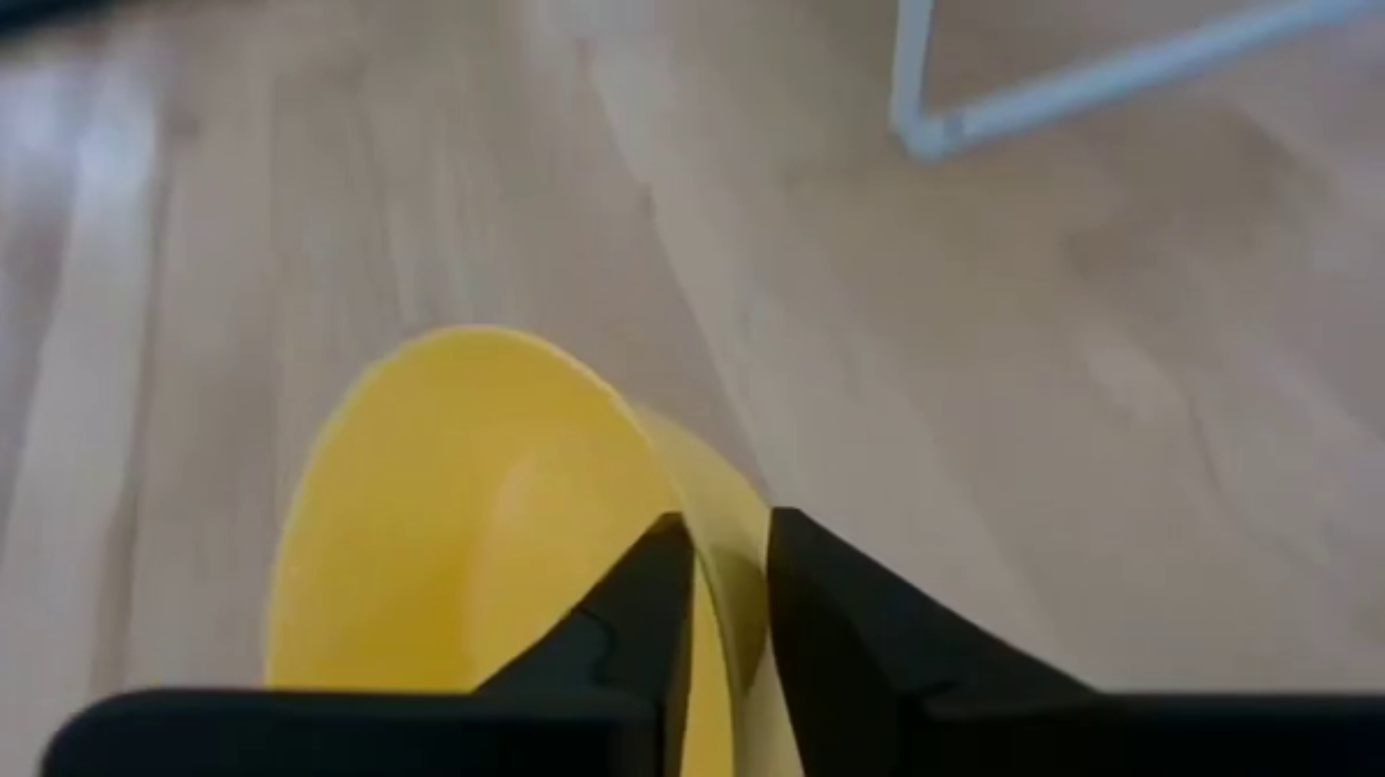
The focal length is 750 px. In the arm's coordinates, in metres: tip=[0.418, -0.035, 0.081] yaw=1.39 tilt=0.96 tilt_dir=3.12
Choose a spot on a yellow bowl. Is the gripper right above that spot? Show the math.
Yellow bowl: at (493, 475)
Spot straight below the gripper: (721, 539)
Error right in the image ≈ -0.051 m
Error up in the image ≈ 0.031 m
Image right, in the arm's axes = (cos(yaw), sin(yaw)) = (cos(1.39), sin(1.39)) = (0.180, 0.984)
Image up, in the arm's axes = (-sin(yaw), cos(yaw)) = (-0.984, 0.180)
Move = error right · image right + error up · image up = -0.051 · (0.180, 0.984) + 0.031 · (-0.984, 0.180) = (-0.040, -0.045) m
Goal = tip + move = (0.418, -0.035) + (-0.040, -0.045) = (0.378, -0.080) m
Length of the move = √((-0.040)² + (-0.045)²) = 0.060 m
Lined up (within 0.02 m)? 0.060 ≥ 0.02, so no
